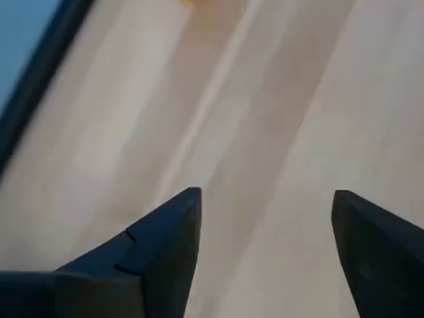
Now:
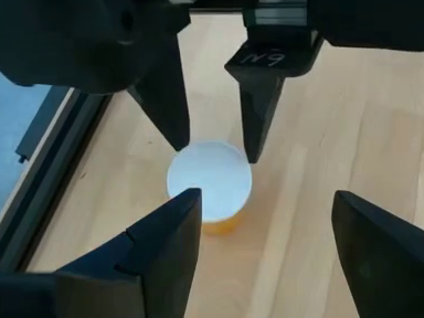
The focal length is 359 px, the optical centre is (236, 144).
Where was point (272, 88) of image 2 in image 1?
moved
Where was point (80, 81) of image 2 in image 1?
moved
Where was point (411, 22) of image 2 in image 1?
moved
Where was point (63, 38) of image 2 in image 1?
moved
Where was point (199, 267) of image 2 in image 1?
[186, 41]
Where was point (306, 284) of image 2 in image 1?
[256, 57]
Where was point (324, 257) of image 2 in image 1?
[272, 42]
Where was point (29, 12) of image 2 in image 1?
moved
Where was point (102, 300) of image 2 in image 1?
on the gripper
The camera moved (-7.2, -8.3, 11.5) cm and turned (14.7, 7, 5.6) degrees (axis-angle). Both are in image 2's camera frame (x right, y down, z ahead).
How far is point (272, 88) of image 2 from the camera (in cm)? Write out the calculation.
In image 1: it moved, so can't triangulate
Estimated depth ~ 14.7 cm
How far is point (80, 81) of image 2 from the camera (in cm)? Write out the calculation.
In image 1: it moved, so can't triangulate
Estimated depth ~ 9.4 cm
